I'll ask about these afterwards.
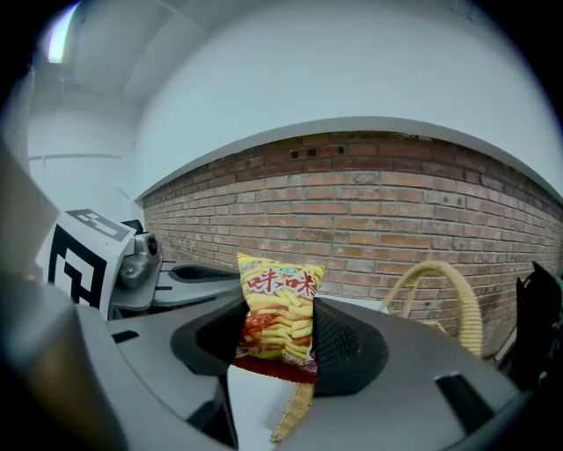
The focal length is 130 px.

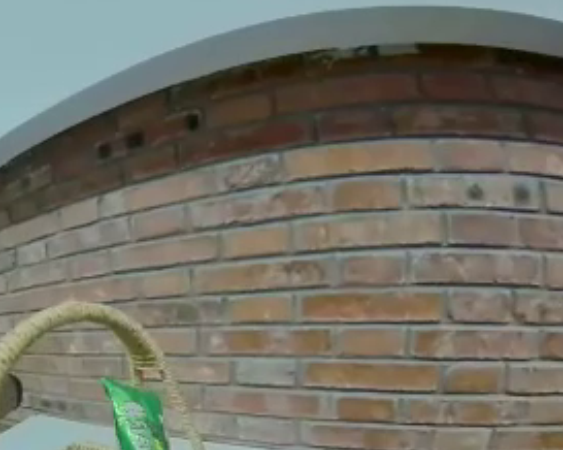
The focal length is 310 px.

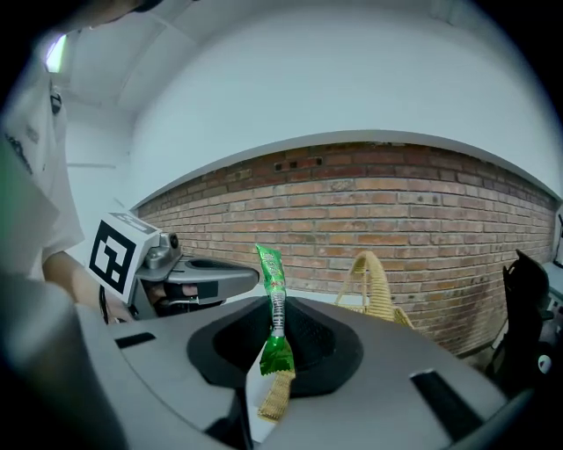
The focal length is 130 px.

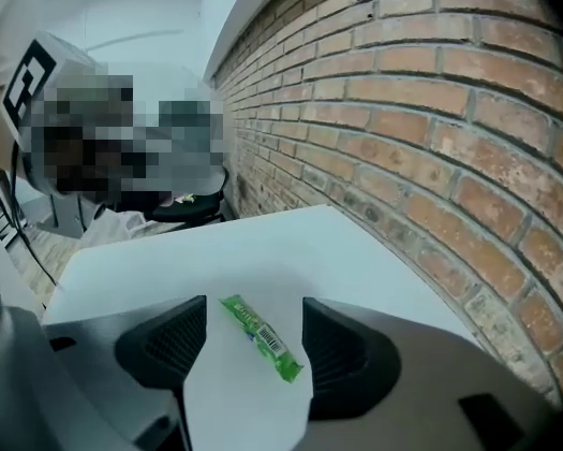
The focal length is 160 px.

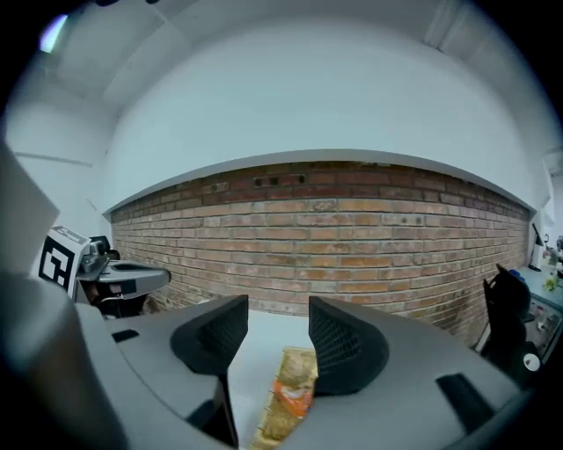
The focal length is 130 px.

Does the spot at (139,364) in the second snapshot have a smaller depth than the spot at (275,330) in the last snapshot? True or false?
true
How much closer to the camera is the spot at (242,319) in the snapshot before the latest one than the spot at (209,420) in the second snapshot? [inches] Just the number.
14.7
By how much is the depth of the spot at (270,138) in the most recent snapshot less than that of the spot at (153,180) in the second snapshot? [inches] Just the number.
7.1
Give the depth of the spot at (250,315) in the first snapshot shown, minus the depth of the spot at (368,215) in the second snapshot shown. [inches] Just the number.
-18.5
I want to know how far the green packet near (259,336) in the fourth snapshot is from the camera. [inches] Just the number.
5.4
